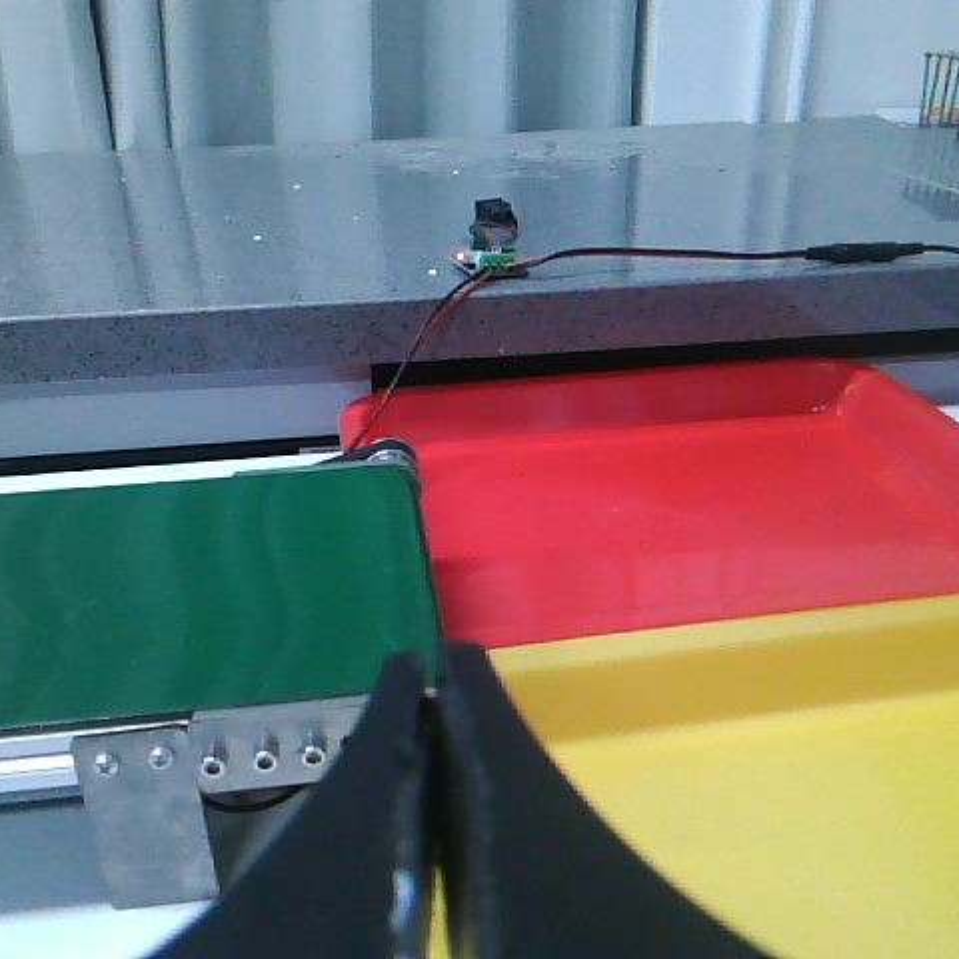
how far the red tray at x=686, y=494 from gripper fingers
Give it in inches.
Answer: Measured at the fingertips, my distance to the red tray at x=686, y=494 is 17.3 inches.
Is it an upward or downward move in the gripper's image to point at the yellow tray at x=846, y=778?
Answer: From the wrist cam's viewpoint, getting the tool on the yellow tray at x=846, y=778 means going down.
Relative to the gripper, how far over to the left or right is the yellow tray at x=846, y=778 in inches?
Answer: Laterally, the yellow tray at x=846, y=778 lies away from the gripper tips by 5.6 inches to the right.
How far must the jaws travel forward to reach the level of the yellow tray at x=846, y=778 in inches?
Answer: The along-axis distance from the fingertips to the yellow tray at x=846, y=778 works out to 7.4 inches.
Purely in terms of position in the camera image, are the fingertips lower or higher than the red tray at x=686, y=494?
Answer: The fingertips are lower in the camera image.
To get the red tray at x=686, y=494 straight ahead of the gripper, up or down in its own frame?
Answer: In the gripper frame, the vertical direction toward the red tray at x=686, y=494 is down.
